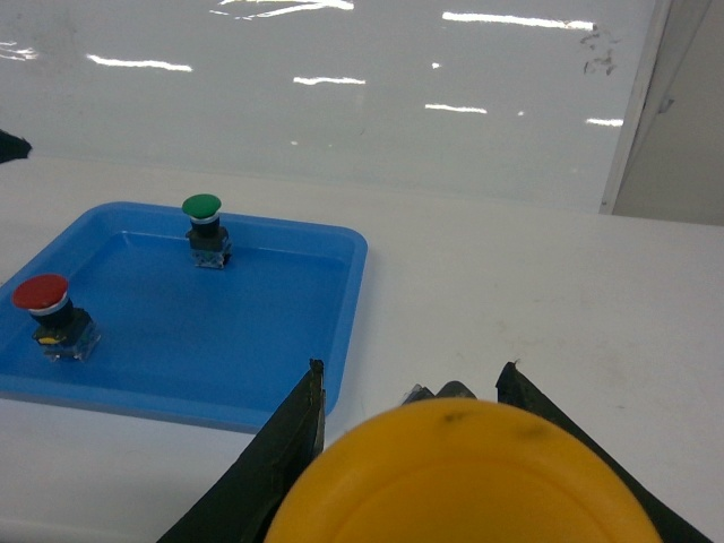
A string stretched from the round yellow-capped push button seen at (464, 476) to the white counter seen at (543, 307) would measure 19 inches.
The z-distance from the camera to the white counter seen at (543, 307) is 20 inches.
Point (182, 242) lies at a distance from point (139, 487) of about 11 inches.
